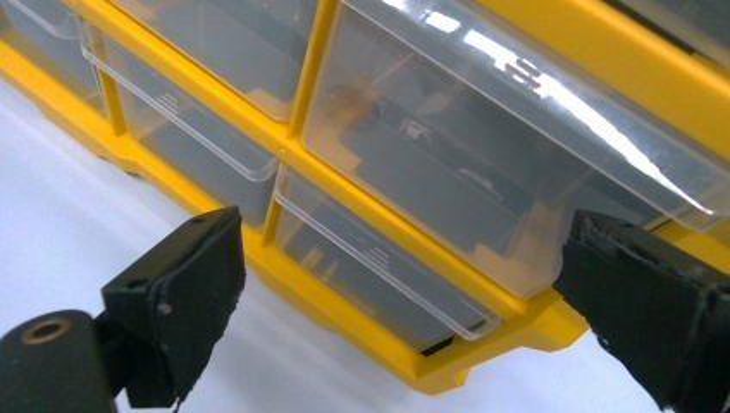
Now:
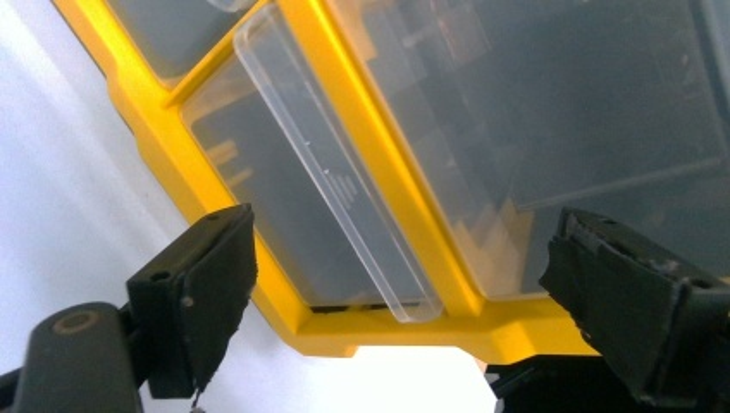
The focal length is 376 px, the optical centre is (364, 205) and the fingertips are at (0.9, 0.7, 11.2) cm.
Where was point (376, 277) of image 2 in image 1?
[434, 313]
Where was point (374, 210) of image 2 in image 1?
[407, 264]
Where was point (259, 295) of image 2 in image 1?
[376, 355]
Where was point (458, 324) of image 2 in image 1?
[514, 326]
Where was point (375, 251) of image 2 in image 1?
[423, 293]
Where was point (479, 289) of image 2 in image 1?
[513, 293]
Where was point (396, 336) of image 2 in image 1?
[478, 352]
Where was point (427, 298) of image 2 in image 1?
[484, 315]
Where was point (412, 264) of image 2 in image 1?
[457, 293]
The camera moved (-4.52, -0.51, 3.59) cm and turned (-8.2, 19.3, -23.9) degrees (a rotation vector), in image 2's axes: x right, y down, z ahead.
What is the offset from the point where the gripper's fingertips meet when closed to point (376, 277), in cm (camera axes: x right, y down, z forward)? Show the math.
Match in image 1: (434, 313)
Lens distortion: small
Corrected for the turn = (434, 313) rotated by (8.2, -19.3, 23.9) degrees = (271, 251)
Parallax in x = 271 - 376 = -105 px
Pixels from centre = 271 - 364 = -93 px
Depth = (focal length * move right - pixels from centre * move ahead) / parallax = (376 * (-4.52) - (-93) * 3.59) / (-105) = (-1699.52 - (-333.87)) / (-105) = -1365.65 / (-105) = 13.0 cm
Right of the camera = (x - centre x) * depth / focal length = (376 - 364) * 13.0 / 376 = 0.4 cm
Down from the camera = (y - centre y) * depth / focal length = (277 - 205) * 13.0 / 376 = 2.5 cm
From the fingertips = (right, down, depth) - fingertips = (0.4, 2.5, 13.0) - (0.9, 0.7, 11.2) = (-0.5, 1.8, 1.8) cm
Between the fingers? no
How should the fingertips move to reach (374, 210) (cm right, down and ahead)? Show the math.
Match in image 1: (407, 264)
Lens distortion: small
Corrected for the turn = (407, 264) rotated by (8.2, -19.3, 23.9) degrees = (265, 197)
Parallax in x = 265 - 374 = -109 px
Pixels from centre = 265 - 364 = -99 px
Depth = (focal length * move right - pixels from centre * move ahead) / parallax = (376 * (-4.52) - (-99) * 3.59) / (-109) = (-1699.52 - (-355.41)) / (-109) = -1344.11 / (-109) = 12.3 cm
Right of the camera = (x - centre x) * depth / focal length = (374 - 364) * 12.3 / 376 = 0.3 cm
Down from the camera = (y - centre y) * depth / focal length = (210 - 205) * 12.3 / 376 = 0.2 cm
From the fingertips = (right, down, depth) - fingertips = (0.3, 0.2, 12.3) - (0.9, 0.7, 11.2) = (-0.6, -0.5, 1.1) cm
Between the fingers? maybe
